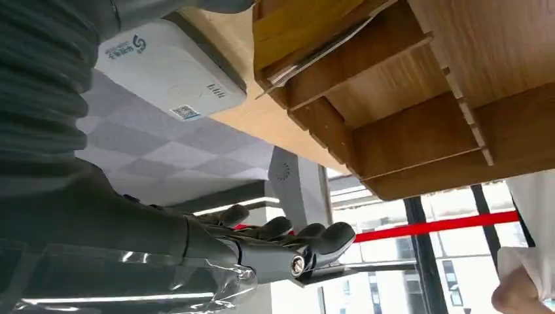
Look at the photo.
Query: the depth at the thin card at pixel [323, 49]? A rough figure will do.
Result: The depth is 0.17 m.
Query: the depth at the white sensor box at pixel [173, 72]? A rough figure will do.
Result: The depth is 0.24 m.
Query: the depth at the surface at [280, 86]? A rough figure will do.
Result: The depth is 0.20 m.
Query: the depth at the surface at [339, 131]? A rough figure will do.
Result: The depth is 0.26 m.
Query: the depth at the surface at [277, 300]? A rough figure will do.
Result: The depth is 3.24 m.
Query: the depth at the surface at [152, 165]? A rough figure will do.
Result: The depth is 2.73 m.
